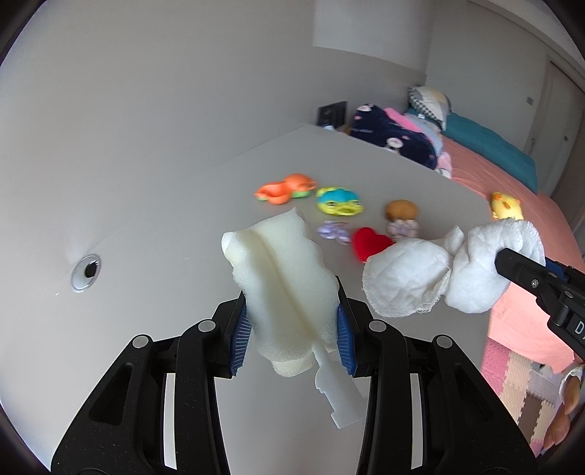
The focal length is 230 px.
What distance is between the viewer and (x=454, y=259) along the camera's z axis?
0.424ft

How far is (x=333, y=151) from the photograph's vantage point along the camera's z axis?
0.43 m

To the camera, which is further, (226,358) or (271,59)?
(271,59)

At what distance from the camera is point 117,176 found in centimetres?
23.9

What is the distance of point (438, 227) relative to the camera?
0.29m

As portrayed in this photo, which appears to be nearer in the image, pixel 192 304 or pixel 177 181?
pixel 192 304

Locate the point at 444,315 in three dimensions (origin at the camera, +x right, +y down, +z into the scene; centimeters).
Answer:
(16.6, 9.0, 19.7)

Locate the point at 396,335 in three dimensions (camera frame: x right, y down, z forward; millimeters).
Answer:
(36, 36, 68)

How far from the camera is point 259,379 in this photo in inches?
6.24

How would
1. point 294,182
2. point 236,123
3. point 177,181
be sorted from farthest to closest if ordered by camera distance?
point 236,123, point 177,181, point 294,182

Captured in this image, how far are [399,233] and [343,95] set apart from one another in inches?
22.55

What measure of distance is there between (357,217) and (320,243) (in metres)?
0.07

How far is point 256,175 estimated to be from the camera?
362mm

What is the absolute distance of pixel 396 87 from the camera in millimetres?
1026

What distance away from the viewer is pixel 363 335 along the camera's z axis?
73 mm

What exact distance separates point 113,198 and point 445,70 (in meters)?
3.14

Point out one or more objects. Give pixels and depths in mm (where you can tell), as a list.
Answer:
- doll (400,217): 278 mm
- cloth (421,270): 136 mm
- orange crab (285,188): 301 mm
- white table (146,219): 284 mm
- blue-yellow fish (340,201): 279 mm
- white plastic handle stub (338,396)

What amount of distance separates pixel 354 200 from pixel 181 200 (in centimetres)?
25.4
